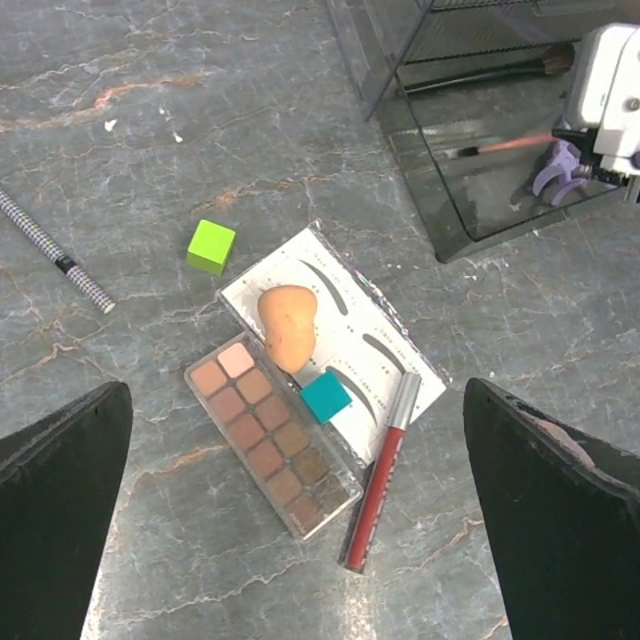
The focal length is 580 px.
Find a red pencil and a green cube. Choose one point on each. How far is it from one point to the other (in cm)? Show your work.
Red pencil: at (400, 407), depth: about 38.4 cm
Green cube: at (208, 250), depth: about 37.1 cm
Offset in the image plane: about 16.3 cm
Depth offset = 38.4 - 37.1 = 1.3 cm
Straight-line distance = sqrt(offset in the image plane^2 + depth offset^2) = sqrt(16.3^2 + 1.3^2) = 16.4 cm
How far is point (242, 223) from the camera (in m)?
0.407
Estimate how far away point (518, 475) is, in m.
0.112
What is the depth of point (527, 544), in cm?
10.7
